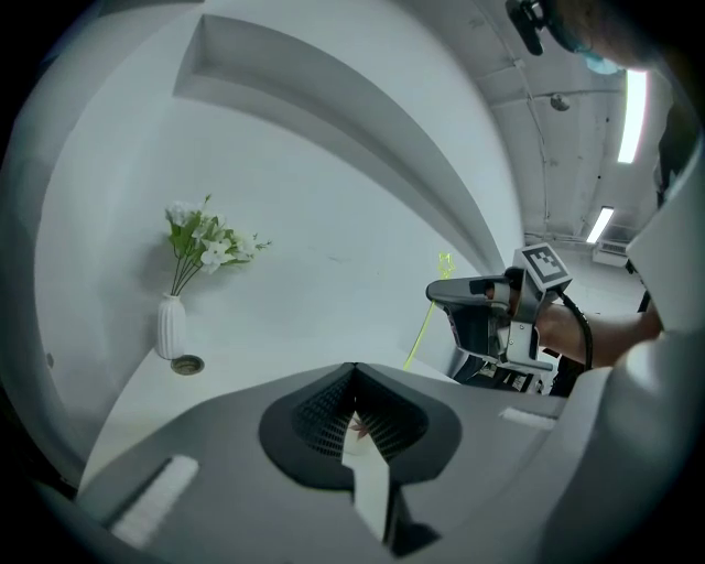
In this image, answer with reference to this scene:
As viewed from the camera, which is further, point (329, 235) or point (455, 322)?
point (329, 235)

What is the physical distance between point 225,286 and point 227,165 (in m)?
0.28

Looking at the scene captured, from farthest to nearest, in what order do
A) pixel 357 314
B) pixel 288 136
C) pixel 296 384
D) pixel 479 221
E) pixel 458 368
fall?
pixel 458 368, pixel 479 221, pixel 357 314, pixel 288 136, pixel 296 384

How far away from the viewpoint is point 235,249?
25.7 centimetres

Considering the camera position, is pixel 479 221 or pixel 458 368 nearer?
pixel 479 221

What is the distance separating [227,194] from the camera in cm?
29.1

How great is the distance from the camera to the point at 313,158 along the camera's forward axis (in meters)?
0.38

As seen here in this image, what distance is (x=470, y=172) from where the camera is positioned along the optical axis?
1.702ft

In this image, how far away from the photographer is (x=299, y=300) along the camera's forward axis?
1.397 ft

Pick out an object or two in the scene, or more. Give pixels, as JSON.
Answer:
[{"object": "star stick", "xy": [424, 323]}]

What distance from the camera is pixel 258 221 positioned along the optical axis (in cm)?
34.1

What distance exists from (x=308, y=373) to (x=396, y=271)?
0.56m

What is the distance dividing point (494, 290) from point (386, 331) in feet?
1.65

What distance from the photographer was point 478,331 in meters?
0.19

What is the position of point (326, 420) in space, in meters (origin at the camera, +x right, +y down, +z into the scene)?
(-0.014, 0.074, 0.073)

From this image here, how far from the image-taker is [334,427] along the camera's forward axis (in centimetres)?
7.9

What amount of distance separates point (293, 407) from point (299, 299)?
38.7 cm

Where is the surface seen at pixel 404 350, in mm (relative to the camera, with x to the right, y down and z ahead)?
(247, 329, 733)
